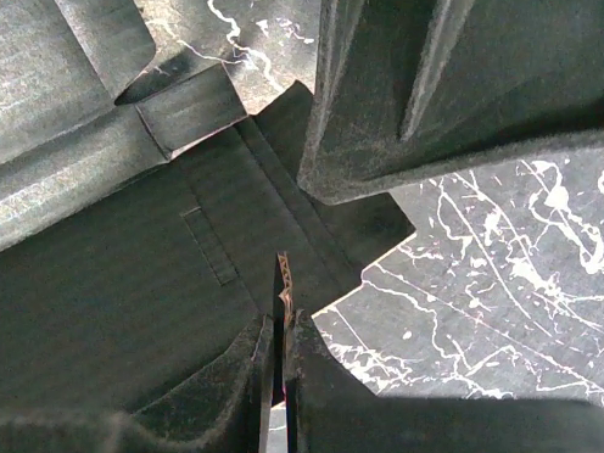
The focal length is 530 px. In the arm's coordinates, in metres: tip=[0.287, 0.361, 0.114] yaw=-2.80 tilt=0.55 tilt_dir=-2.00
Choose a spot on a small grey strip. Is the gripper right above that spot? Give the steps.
Small grey strip: at (196, 221)
Spot straight below the gripper: (252, 283)
Error right in the image ≈ -0.010 m
Error up in the image ≈ 0.013 m
Image right, in the arm's axes = (cos(yaw), sin(yaw)) = (cos(-2.80), sin(-2.80)) = (-0.942, -0.335)
Image up, in the arm's axes = (-sin(yaw), cos(yaw)) = (0.335, -0.942)
Move = error right × image right + error up × image up = -0.010 × (-0.942, -0.335) + 0.013 × (0.335, -0.942) = (0.014, -0.009) m
Target = tip + move = (0.287, 0.361) + (0.014, -0.009) = (0.301, 0.352) m
Length of the move = √(0.014² + (-0.009)²) = 0.017 m
Lined up (within 0.02 m)? 0.017 < 0.02, so yes
